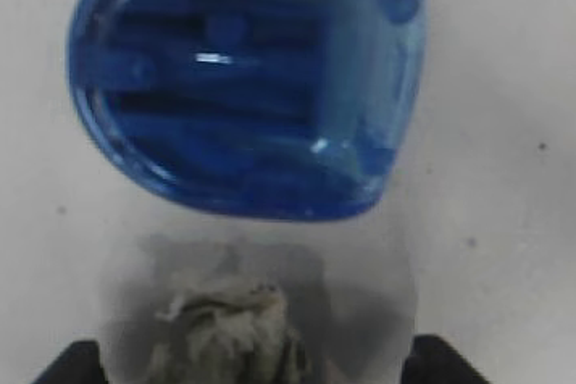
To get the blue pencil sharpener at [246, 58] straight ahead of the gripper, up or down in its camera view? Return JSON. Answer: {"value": "up"}
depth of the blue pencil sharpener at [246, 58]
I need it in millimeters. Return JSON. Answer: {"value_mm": 90}
